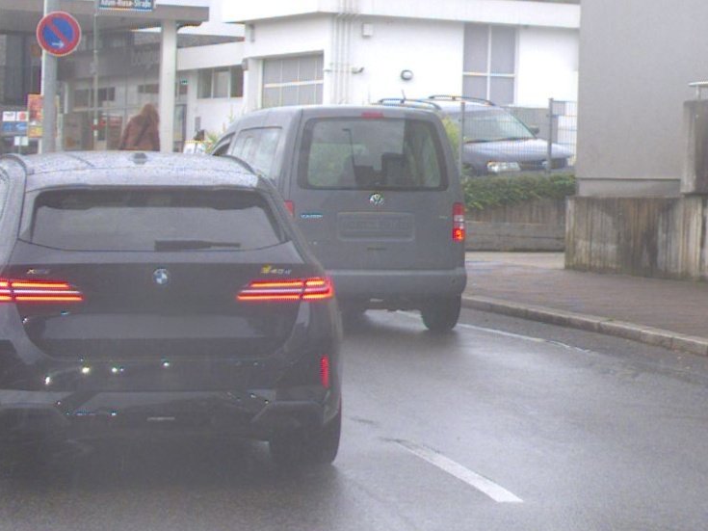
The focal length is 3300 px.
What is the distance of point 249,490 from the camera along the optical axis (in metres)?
14.7

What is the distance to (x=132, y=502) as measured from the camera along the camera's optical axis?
47.7 ft

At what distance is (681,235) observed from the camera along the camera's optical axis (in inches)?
1326

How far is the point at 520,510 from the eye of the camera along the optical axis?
1435cm

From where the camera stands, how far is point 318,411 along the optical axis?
14590 millimetres

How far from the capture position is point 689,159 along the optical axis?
34687 millimetres

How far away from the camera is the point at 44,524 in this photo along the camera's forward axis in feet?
45.7

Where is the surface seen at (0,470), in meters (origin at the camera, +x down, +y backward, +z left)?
(0.88, -14.34, 1.52)

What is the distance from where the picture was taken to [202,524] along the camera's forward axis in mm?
14466

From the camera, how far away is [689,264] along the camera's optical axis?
33443 mm
